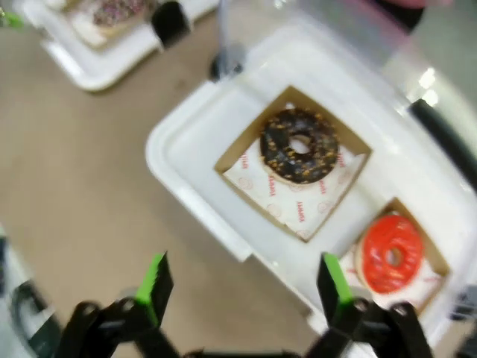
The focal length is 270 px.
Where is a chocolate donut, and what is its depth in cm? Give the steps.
Position in the image: (300, 168)
Edges: (260, 146), (337, 146)
Size in the image = 337 - 260 = 77 px
True size: about 8.9 cm
Distance = focal length * true size / size in the image = 270 * 8.9 / 77 = 31.2 cm
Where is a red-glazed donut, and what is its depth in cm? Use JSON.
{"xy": [391, 239], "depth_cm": 26.3}
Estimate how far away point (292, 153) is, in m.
0.29
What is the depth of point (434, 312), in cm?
27.0
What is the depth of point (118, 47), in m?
0.34
